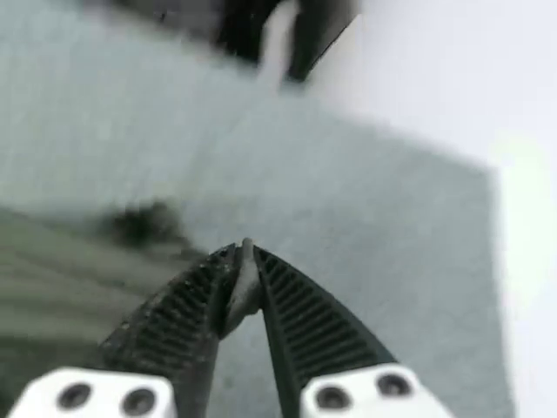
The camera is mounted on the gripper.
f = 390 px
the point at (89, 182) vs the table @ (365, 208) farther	table @ (365, 208)
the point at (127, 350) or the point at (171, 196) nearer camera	point at (127, 350)
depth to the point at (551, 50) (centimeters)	46.7
